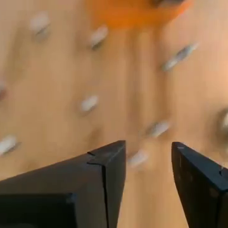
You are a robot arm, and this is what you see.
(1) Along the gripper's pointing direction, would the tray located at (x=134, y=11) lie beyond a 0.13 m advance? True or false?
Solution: true
